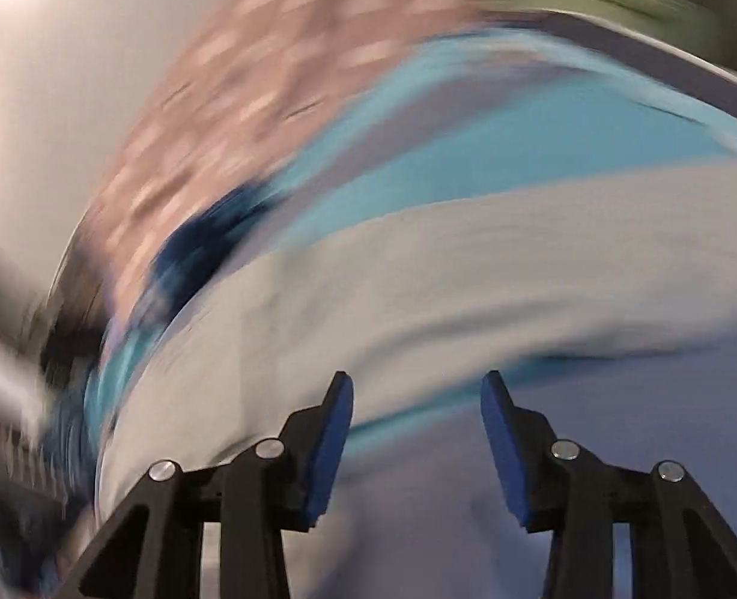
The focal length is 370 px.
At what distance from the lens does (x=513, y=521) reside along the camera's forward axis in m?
0.118

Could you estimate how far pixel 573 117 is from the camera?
0.249 meters

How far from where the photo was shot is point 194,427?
0.289 m

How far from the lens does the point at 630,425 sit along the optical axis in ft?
0.390

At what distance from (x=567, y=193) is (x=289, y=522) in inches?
9.21

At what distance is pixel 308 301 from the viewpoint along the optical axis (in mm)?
264

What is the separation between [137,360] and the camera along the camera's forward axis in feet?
2.463

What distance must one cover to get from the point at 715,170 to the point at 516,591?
0.906 feet

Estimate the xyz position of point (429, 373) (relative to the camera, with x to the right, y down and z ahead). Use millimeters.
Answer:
(30, 37, 179)

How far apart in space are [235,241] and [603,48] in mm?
565

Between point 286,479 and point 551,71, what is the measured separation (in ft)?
1.368

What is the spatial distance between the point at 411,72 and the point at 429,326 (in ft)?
1.475

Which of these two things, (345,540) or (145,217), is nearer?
(345,540)

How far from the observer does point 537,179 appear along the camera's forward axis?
22.8 centimetres

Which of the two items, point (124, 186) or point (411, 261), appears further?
point (124, 186)

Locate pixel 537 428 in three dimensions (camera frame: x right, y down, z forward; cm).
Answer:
(4.2, 3.4, 8.4)

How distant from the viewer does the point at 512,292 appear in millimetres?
182

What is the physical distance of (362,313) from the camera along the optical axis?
0.749 ft

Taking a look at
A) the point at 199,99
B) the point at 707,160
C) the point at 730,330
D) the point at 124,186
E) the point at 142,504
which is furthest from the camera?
the point at 124,186

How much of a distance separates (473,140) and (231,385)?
0.930 ft

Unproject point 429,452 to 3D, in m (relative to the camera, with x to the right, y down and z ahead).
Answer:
(0.027, 0.070, 0.158)

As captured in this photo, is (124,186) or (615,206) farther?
(124,186)

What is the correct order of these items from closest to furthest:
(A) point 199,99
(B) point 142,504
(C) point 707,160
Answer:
(B) point 142,504, (C) point 707,160, (A) point 199,99
